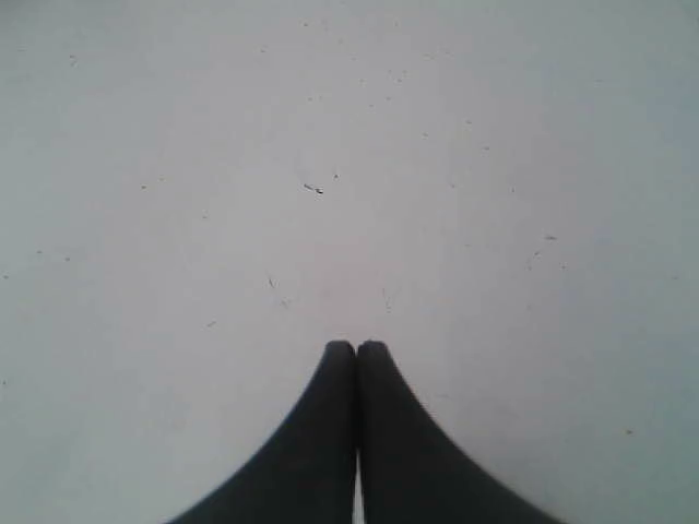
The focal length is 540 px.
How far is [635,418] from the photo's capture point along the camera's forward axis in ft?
0.701

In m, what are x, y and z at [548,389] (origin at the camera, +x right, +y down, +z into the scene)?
(0.083, 0.063, 0.224)

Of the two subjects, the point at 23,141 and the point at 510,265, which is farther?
the point at 23,141

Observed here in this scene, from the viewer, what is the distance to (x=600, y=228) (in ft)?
0.933

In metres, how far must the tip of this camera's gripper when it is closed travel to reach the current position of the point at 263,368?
0.131

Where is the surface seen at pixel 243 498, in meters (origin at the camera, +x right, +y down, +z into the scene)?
(-0.012, 0.030, 0.063)

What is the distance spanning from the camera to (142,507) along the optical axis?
21.0 centimetres

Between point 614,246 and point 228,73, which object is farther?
point 228,73

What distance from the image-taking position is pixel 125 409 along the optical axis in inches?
9.32

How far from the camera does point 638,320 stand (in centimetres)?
24.5

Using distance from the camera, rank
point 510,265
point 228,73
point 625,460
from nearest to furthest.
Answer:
point 625,460 → point 510,265 → point 228,73

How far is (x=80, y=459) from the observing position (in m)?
0.225

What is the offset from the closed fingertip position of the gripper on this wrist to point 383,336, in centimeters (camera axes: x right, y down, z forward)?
(1.5, 1.4, 12.7)

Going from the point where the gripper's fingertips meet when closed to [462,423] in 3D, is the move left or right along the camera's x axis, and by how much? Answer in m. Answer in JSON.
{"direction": "right", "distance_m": 0.044}

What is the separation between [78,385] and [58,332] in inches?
1.34

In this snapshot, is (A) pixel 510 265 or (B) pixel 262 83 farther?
(B) pixel 262 83

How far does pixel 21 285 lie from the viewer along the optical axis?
285mm

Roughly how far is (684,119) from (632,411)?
0.212 metres

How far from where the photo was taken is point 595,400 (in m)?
0.220

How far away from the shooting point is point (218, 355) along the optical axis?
249 millimetres

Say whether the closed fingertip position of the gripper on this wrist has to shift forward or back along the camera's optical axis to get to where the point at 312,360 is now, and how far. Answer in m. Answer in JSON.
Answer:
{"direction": "forward", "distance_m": 0.122}

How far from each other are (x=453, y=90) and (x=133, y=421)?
0.928ft

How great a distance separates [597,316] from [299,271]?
14.3cm

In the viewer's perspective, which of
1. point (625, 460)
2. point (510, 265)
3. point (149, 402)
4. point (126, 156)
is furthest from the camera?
point (126, 156)

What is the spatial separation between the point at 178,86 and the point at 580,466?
1.148 ft

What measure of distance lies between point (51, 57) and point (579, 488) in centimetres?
47.0

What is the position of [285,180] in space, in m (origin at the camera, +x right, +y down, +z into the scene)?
(-0.037, -0.035, 0.325)
